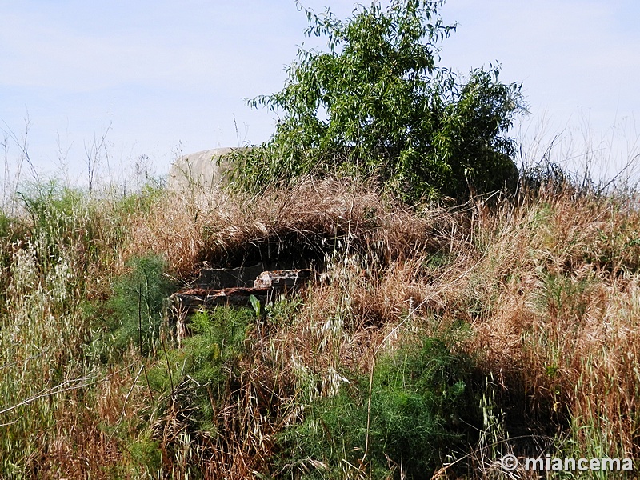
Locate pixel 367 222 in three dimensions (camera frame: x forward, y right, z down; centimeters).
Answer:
(610, 46, -17)

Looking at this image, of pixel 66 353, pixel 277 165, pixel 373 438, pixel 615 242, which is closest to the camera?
pixel 373 438

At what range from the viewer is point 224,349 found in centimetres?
384

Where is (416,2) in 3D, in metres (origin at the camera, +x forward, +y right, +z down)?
(7.29, 1.11, -2.73)

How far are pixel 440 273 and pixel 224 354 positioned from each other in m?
2.66

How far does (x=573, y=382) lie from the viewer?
386 centimetres

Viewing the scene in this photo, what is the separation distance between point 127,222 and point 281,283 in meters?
2.43

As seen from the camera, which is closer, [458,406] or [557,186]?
[458,406]

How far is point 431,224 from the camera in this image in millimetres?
6406

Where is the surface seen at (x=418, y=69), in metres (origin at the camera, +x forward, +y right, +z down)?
(7.32, 1.14, -1.97)

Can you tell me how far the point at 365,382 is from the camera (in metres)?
3.54

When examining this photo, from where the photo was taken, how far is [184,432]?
11.6ft

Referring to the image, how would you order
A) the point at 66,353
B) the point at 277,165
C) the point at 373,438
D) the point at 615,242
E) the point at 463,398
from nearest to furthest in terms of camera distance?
the point at 373,438
the point at 463,398
the point at 66,353
the point at 615,242
the point at 277,165

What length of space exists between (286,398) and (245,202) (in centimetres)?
281

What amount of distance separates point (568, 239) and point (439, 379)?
2.89 meters

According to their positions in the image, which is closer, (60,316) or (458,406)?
(458,406)

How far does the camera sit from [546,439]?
373 cm

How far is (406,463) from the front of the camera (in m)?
3.29

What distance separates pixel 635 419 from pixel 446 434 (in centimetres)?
111

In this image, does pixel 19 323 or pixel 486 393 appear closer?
pixel 486 393

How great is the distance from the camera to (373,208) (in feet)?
20.5

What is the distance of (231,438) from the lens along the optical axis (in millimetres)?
3520

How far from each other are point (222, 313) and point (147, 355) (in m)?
0.66
